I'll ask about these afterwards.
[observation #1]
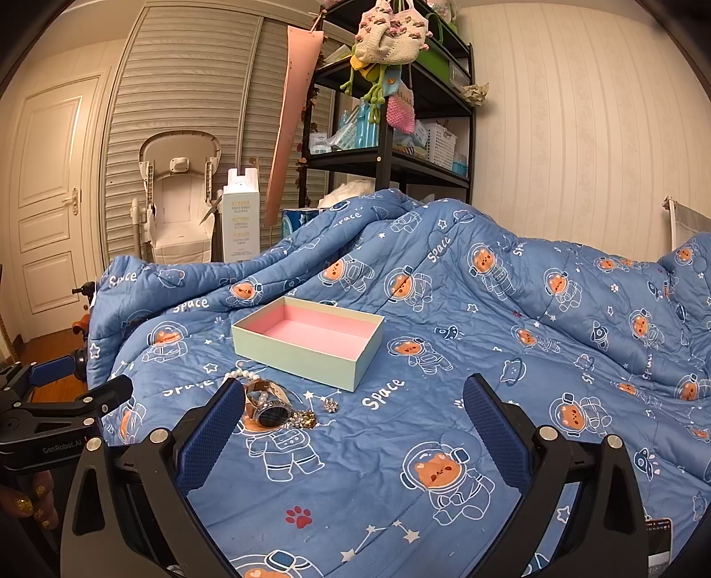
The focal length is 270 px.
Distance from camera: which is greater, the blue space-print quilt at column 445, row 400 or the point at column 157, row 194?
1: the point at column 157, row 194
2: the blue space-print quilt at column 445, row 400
1
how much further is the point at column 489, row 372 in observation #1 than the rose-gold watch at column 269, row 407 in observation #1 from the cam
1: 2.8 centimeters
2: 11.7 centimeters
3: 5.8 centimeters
2
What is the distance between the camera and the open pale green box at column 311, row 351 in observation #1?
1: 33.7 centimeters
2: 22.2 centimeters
1
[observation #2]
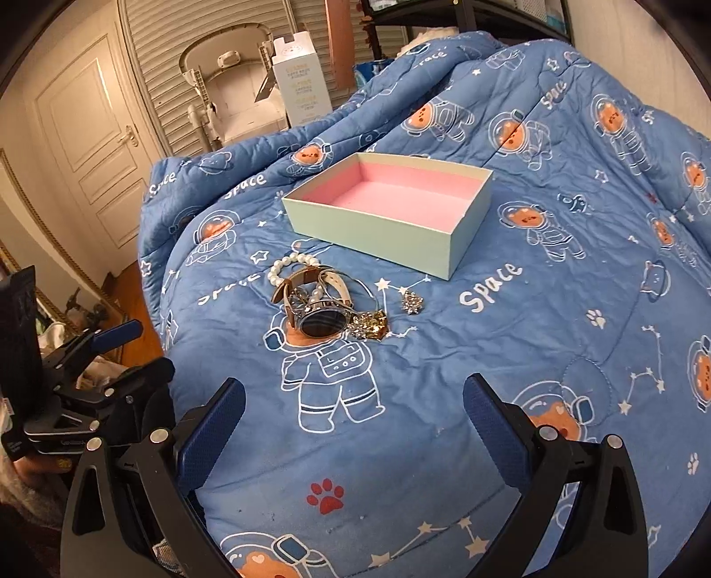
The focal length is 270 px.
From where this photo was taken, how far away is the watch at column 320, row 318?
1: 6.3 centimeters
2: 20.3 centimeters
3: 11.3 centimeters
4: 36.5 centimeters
2
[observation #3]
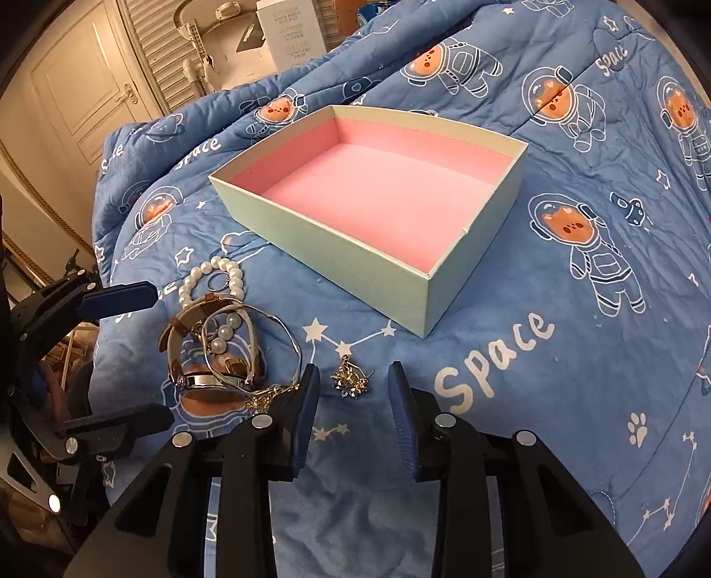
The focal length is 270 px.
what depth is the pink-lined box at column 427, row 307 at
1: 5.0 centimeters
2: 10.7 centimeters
2
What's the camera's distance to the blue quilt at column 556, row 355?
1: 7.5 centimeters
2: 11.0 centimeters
2
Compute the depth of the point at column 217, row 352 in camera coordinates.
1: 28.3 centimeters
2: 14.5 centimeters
2
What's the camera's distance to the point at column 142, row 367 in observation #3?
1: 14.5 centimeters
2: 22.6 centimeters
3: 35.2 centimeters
1
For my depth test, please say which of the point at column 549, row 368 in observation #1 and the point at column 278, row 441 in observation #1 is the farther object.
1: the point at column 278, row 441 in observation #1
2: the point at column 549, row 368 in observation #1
2
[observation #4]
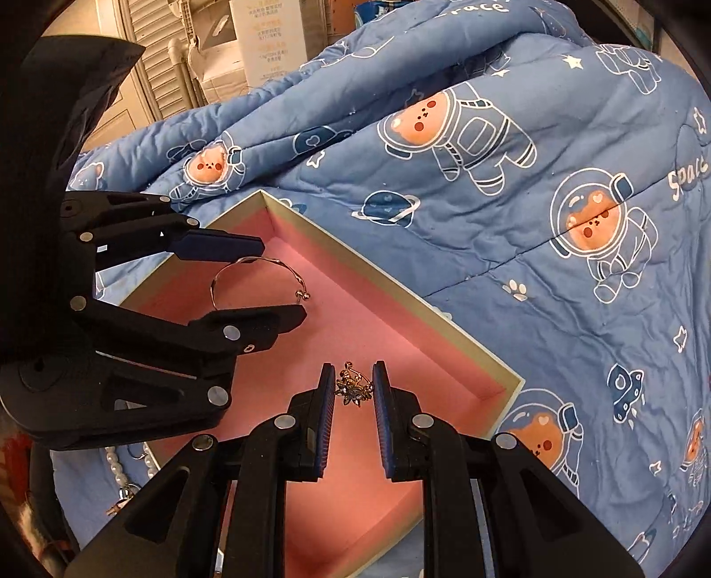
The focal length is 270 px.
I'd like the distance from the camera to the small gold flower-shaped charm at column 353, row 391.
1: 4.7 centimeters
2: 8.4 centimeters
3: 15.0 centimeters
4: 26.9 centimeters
3
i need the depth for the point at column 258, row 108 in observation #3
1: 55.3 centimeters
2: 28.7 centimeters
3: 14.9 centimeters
2
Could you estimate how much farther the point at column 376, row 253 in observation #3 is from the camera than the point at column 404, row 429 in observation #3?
2.0 centimeters
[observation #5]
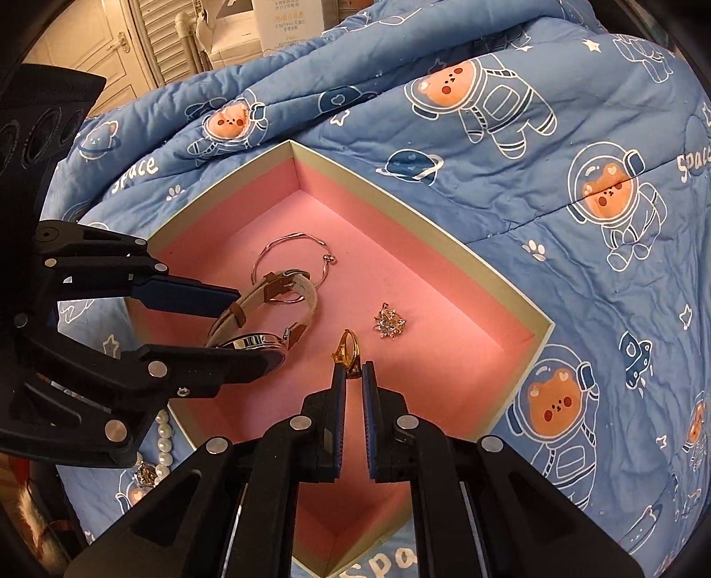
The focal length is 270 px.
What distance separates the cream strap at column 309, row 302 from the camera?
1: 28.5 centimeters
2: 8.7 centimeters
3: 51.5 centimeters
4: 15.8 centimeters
4
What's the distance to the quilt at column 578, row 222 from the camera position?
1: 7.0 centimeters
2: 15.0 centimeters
2
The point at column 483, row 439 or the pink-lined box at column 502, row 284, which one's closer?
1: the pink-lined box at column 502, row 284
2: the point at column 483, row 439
2
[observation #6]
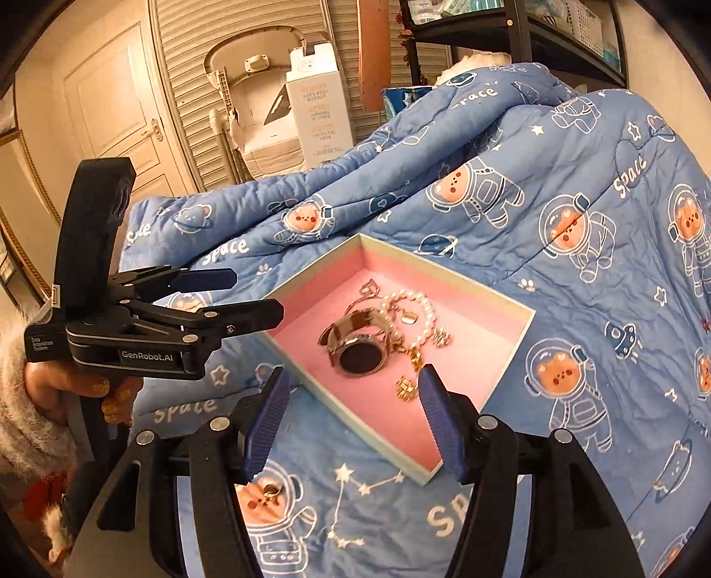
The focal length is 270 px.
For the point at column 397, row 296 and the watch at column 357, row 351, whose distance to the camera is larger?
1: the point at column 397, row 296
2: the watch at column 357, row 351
1
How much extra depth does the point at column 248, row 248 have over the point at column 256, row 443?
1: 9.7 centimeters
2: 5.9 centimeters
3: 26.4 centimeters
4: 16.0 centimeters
3
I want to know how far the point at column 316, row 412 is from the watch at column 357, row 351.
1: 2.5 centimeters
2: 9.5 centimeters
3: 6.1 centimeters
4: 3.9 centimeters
3
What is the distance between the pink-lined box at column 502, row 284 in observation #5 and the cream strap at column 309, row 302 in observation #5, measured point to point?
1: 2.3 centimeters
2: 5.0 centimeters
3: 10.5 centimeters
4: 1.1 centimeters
3
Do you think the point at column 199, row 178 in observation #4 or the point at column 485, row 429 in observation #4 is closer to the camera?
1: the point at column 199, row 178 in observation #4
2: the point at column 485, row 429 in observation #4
2
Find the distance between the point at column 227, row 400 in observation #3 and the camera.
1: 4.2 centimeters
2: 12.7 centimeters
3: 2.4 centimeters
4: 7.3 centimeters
2
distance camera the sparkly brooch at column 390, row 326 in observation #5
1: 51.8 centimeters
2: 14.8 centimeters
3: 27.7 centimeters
2
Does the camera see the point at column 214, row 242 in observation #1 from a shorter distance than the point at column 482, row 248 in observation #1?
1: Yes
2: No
2
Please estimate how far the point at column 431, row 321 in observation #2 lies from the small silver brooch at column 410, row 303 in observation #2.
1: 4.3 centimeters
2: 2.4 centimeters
2
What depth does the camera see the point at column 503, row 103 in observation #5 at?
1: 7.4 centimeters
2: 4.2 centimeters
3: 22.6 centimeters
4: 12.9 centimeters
4
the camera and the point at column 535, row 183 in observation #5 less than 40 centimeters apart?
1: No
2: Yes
2
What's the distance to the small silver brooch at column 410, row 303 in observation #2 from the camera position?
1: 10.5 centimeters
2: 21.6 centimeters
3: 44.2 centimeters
2
